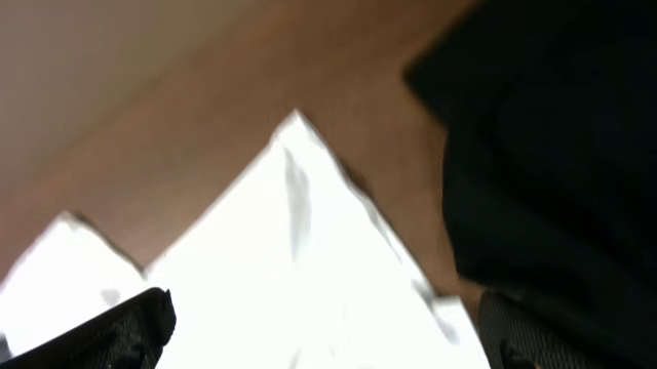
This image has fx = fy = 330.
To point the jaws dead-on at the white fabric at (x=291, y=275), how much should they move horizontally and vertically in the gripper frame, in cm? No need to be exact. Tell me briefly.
The gripper should go 3 cm left and 12 cm down.
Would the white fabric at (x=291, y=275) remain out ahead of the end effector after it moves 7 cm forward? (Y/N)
Y
